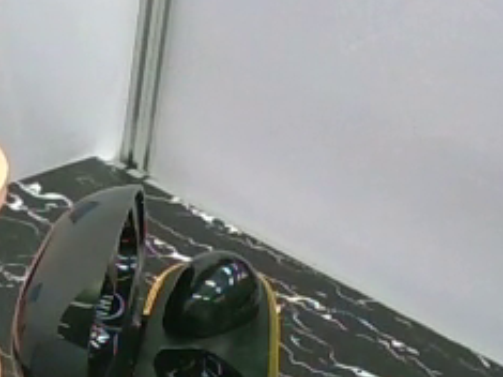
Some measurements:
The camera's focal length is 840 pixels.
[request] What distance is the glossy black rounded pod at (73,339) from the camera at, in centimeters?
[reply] ~11.8 centimeters
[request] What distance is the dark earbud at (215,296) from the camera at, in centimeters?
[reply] ~13.9 centimeters
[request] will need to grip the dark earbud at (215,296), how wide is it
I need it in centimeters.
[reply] ~1.5 centimeters
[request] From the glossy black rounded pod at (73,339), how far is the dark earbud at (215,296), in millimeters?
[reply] ~30 millimeters
